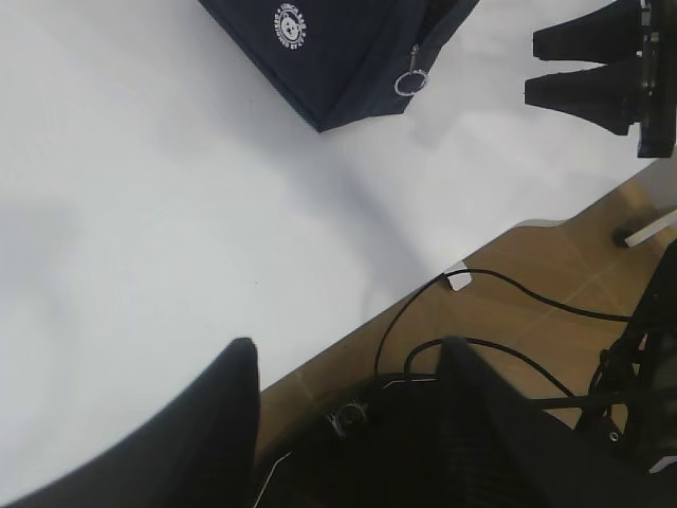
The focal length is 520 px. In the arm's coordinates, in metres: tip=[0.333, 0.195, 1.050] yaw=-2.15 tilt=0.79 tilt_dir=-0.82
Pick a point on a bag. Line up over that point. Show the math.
Bag: pixel (350, 48)
Going straight down, the gripper lands at: (247, 426)
Error right in the image ≈ 0.049 m
Error up in the image ≈ 0.265 m
Image right, in the arm's axes = (cos(yaw), sin(yaw)) = (cos(-2.15), sin(-2.15)) = (-0.547, -0.837)
Image up, in the arm's axes = (-sin(yaw), cos(yaw)) = (0.837, -0.547)
Move = error right * image right + error up * image up = 0.049 * (-0.547, -0.837) + 0.265 * (0.837, -0.547) = (0.195, -0.186) m
New position = tip + move = (0.333, 0.195) + (0.195, -0.186) = (0.528, 0.009) m
Distance to move = sqrt(0.195^2 + (-0.186)^2) = 0.269 m
Lined up to begin with (within 0.02 m)? 0.269 >= 0.02, so no
